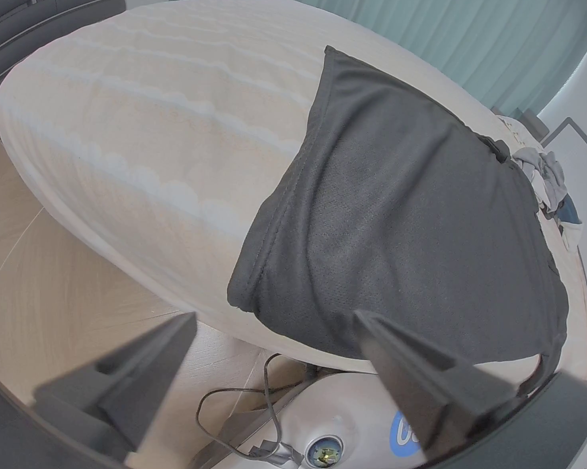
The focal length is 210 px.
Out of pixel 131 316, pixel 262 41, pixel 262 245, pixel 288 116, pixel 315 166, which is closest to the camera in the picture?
pixel 262 245

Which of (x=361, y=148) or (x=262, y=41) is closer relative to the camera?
(x=361, y=148)

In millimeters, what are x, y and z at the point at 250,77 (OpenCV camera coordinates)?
(-43, -166, 179)

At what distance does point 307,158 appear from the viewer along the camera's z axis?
5.77 inches

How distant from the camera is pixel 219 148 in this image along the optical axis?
129 mm

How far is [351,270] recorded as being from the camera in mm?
126

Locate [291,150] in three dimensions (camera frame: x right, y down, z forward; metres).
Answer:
(-0.001, -0.063, 0.149)

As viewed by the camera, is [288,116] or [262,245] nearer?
[262,245]

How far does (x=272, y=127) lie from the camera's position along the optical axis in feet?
0.507

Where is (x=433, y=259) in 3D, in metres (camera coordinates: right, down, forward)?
(0.115, 0.022, 0.153)

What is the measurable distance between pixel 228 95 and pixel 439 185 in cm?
23.0

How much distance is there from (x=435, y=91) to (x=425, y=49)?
45.67 inches

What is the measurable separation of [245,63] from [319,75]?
0.328 feet

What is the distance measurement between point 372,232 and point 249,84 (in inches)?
7.13

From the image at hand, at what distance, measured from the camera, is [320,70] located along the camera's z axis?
23.8cm

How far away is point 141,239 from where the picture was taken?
4.66 inches

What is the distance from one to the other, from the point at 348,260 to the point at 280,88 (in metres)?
0.184

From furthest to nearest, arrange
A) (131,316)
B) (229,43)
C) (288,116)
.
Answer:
(131,316)
(229,43)
(288,116)

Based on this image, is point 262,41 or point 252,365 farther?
point 252,365

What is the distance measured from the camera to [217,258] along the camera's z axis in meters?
0.116

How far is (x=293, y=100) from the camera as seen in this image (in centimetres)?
18.2

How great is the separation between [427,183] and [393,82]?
243mm

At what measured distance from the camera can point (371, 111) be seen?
21.3cm
